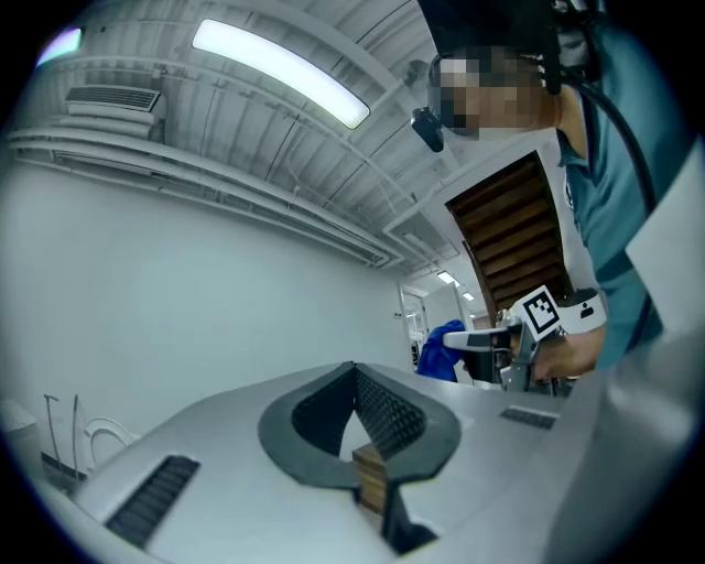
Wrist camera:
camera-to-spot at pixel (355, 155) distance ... 4ft
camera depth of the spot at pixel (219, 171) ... 3ft
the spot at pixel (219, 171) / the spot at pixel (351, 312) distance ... 6ft
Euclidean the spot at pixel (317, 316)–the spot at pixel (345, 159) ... 5ft
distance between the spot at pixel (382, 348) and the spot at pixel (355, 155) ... 7ft
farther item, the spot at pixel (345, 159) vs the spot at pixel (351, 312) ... the spot at pixel (351, 312)
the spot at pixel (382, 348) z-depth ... 7ft
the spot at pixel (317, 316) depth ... 6ft
